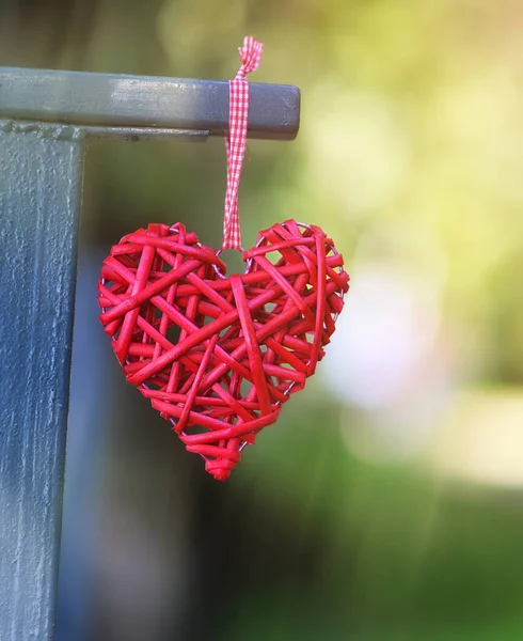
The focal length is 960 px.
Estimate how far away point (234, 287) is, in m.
0.377
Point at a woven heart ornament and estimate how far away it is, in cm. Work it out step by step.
Location: (223, 317)
Edges: (207, 468), (258, 45)
Span in pixels = sqrt((258 - 207)^2 + (468 - 45)^2) = 426 px
Physical span ≈ 16.9 cm
Depth = focal length * physical span / span in pixels = 960 * 16.9 / 426 = 38.1 cm
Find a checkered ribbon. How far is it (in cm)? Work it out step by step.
Location: (239, 138)
Edges: (228, 247), (248, 35)
Span in pixels = sqrt((248 - 228)^2 + (247 - 35)^2) = 213 px
Physical span ≈ 8.8 cm
Depth = focal length * physical span / span in pixels = 960 * 8.8 / 213 = 39.7 cm
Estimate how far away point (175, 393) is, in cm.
37.8
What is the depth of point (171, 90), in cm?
40.2
